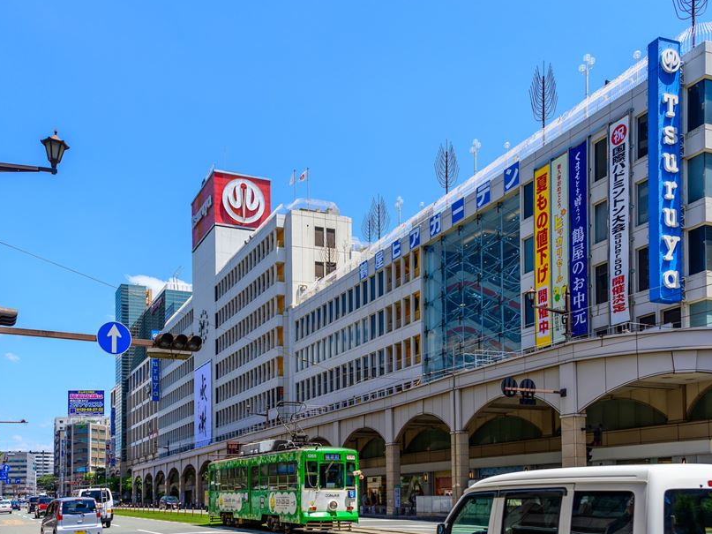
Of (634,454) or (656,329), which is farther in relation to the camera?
(634,454)

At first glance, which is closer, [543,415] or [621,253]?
[621,253]

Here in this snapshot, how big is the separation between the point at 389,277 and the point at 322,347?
46.6 feet

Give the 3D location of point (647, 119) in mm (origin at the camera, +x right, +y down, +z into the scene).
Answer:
(12416, -6285, 38891)

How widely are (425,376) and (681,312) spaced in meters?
21.1

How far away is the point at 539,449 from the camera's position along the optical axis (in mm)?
50185

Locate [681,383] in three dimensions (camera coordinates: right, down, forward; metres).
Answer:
(14.51, 5.20, 40.61)

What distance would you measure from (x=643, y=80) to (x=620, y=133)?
2474mm

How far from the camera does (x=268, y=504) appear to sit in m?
38.2

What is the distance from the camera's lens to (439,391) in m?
46.8

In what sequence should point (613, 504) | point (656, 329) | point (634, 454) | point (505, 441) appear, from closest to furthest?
point (613, 504), point (656, 329), point (634, 454), point (505, 441)

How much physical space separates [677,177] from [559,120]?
29.0 ft

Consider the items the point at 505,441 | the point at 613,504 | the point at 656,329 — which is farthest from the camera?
the point at 505,441

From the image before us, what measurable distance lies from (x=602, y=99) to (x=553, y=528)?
36.2m

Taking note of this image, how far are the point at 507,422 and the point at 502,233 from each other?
39.4 feet

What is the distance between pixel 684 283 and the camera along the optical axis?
37.4m

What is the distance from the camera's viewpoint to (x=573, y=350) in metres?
36.6

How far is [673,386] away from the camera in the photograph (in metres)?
41.3

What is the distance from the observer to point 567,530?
8730 mm

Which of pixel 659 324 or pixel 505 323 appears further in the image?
pixel 505 323

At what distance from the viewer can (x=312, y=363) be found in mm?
75931

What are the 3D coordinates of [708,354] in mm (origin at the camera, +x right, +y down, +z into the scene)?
(12900, 3207, 33437)

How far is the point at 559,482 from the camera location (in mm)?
9029
